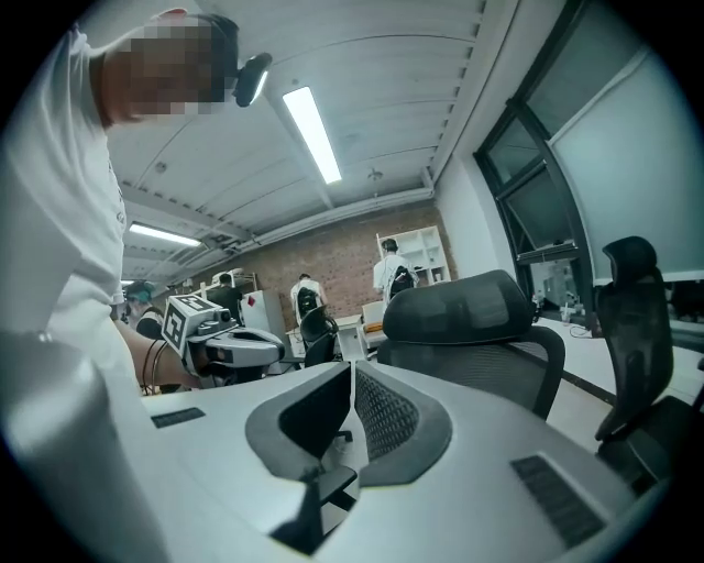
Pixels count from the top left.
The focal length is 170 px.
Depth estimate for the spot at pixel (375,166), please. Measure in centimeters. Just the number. 222.1
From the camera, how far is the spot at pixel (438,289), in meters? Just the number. 0.425
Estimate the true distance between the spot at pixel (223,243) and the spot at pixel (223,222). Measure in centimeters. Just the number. 78.8
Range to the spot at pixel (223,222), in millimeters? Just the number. 2446
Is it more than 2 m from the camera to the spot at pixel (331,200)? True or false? True.
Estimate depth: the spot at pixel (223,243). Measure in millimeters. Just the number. 3025
